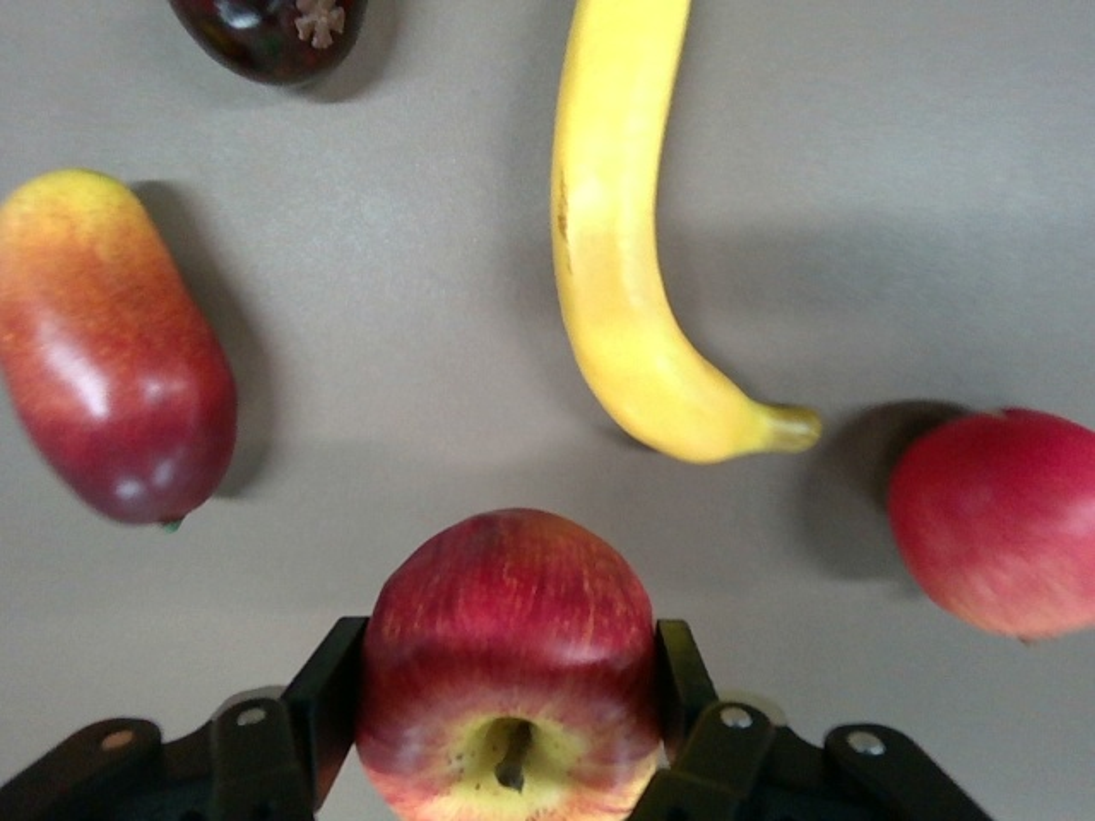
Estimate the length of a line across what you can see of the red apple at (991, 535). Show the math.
True span ≈ 7.4 cm
Endpoints: (991, 413), (991, 630)
Span in the image = 630 - 413 = 217 px
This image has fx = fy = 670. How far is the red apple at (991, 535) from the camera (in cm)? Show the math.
Depth = focal length × true span / span in the image = 670 × 7.4 / 217 = 22.8 cm
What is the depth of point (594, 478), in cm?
27.3
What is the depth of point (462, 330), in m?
0.257
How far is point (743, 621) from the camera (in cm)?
28.9
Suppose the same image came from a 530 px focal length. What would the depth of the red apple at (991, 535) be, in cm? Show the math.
Depth = focal length × true span / span in the image = 530 × 7.4 / 217 = 18.1 cm
